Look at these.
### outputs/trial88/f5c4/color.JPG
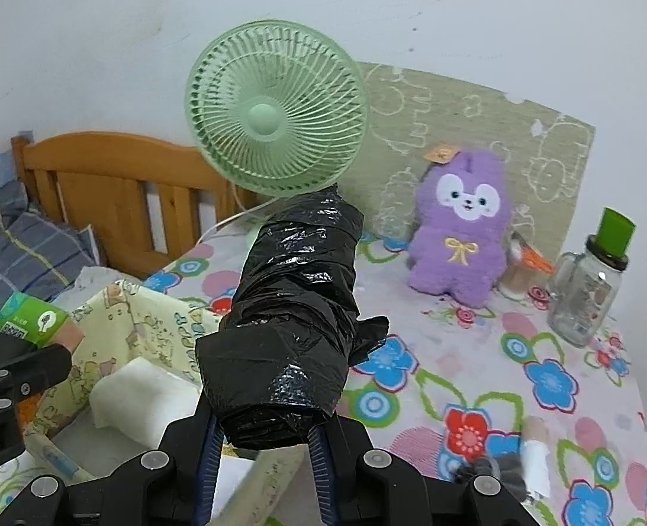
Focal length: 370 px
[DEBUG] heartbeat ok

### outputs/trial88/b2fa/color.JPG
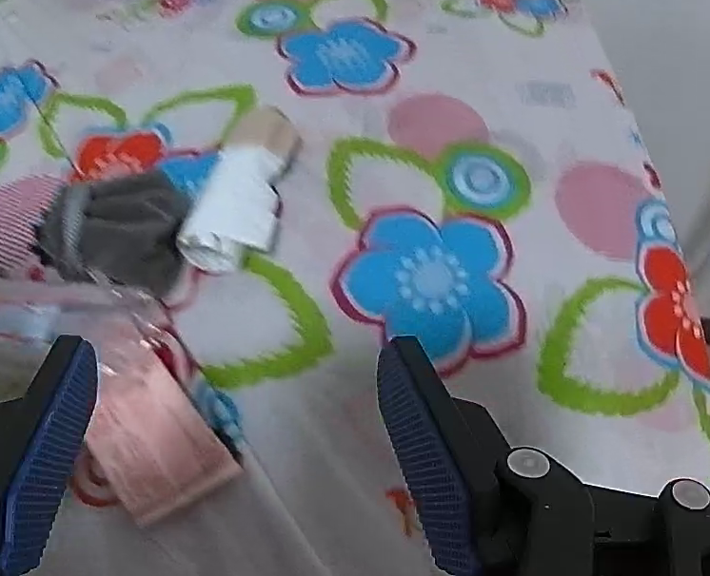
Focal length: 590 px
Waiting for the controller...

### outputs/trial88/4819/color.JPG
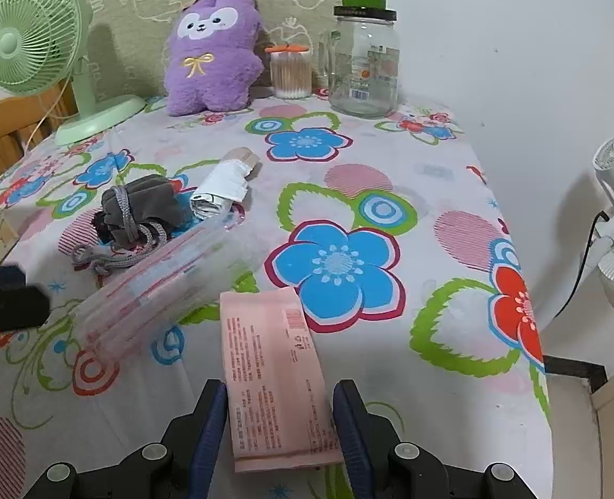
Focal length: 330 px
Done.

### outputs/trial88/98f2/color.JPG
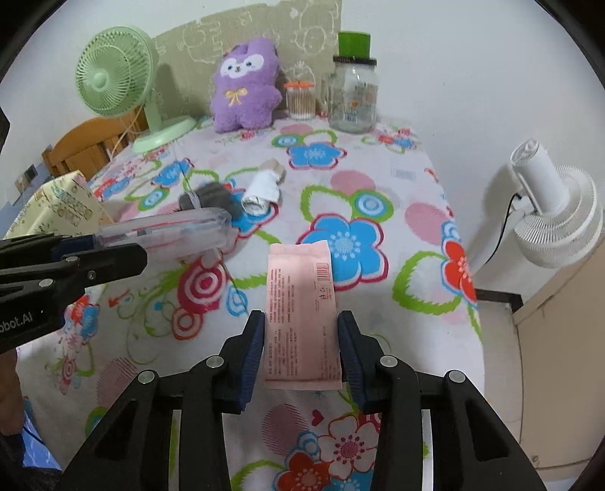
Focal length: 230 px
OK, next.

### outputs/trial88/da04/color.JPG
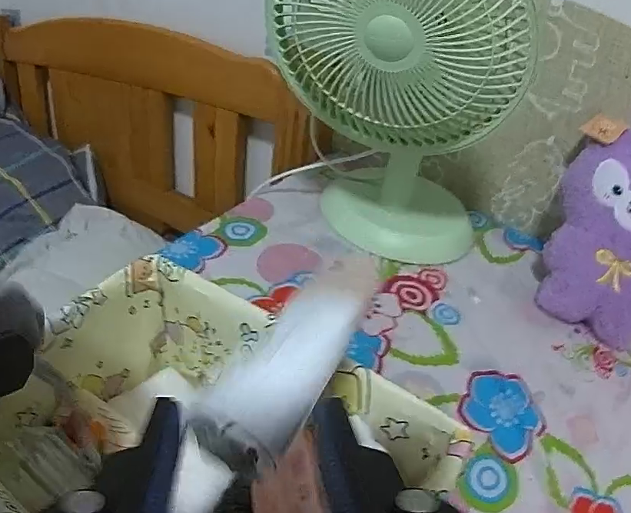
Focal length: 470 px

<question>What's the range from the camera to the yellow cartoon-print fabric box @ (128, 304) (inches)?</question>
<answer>9.6 inches</answer>
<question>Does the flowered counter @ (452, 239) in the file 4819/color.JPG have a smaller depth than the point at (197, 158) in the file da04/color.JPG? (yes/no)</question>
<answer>yes</answer>
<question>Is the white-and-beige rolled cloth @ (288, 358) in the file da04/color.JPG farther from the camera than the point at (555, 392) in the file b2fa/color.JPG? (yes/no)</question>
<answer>no</answer>
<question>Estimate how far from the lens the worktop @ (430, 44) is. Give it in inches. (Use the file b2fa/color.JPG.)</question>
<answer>13.5 inches</answer>
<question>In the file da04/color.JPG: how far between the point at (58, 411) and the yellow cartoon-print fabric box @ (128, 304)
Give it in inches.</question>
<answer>2.8 inches</answer>
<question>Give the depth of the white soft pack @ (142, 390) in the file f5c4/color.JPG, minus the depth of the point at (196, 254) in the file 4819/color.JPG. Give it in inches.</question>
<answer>3.4 inches</answer>
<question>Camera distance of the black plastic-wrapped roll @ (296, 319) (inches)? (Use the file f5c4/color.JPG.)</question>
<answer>4.2 inches</answer>
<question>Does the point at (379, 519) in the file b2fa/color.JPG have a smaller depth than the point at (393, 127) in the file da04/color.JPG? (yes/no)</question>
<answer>yes</answer>
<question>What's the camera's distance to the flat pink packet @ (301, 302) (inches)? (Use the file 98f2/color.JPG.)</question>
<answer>4.9 inches</answer>
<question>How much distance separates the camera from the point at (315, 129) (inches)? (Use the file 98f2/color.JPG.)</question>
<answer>14.4 inches</answer>
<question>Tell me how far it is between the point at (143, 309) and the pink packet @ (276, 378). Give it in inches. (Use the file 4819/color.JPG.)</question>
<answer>3.1 inches</answer>
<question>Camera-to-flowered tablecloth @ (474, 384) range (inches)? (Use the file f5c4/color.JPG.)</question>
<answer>13.8 inches</answer>
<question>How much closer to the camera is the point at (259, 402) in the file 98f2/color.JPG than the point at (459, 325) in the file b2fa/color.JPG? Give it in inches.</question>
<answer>4.0 inches</answer>
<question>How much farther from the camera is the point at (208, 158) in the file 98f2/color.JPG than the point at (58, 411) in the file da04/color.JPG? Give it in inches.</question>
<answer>4.3 inches</answer>
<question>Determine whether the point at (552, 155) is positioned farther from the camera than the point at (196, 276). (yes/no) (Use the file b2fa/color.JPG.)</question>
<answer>yes</answer>
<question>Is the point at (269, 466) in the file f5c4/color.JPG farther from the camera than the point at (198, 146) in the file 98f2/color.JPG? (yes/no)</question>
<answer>no</answer>
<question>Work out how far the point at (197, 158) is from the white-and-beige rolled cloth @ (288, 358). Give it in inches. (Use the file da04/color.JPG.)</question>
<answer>27.2 inches</answer>
